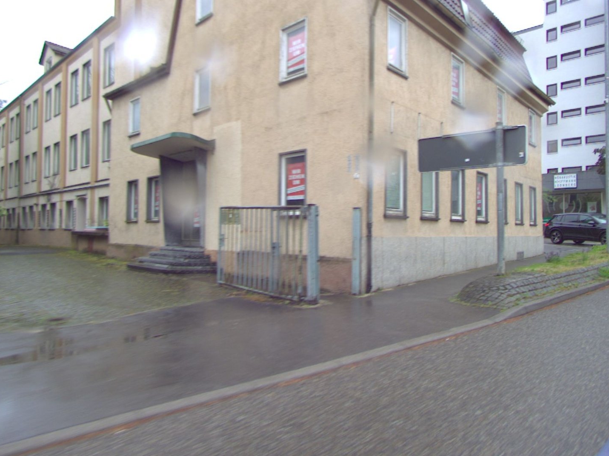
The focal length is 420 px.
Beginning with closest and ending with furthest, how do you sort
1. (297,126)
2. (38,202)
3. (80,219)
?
(297,126) < (80,219) < (38,202)

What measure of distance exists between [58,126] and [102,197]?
8.29m

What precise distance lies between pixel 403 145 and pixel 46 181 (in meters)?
26.1

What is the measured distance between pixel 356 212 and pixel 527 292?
10.9 feet

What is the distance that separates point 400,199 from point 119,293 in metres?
6.44

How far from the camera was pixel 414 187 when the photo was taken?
10128 mm

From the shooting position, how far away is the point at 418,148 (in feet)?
31.9

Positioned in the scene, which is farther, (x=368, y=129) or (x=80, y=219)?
(x=80, y=219)

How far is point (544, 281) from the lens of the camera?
8.20 m

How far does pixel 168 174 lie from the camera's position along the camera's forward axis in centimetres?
1379

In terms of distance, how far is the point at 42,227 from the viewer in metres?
27.8

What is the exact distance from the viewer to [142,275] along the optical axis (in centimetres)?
1150

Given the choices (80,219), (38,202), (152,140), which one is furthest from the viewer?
(38,202)

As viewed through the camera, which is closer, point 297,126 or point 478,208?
point 297,126

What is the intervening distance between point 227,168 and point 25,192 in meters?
26.5

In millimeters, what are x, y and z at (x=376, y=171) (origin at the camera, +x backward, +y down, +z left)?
(-8927, -1147, -1527)

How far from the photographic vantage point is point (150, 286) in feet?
31.6

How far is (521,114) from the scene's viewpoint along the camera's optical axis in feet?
52.3

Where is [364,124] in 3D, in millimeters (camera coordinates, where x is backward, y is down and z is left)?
(-8606, -2034, -1216)

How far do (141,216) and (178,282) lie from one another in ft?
19.9

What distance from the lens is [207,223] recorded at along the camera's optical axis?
40.7 feet

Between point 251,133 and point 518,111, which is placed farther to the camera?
point 518,111

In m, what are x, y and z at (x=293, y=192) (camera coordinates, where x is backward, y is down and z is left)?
(-10.19, -0.83, 0.27)
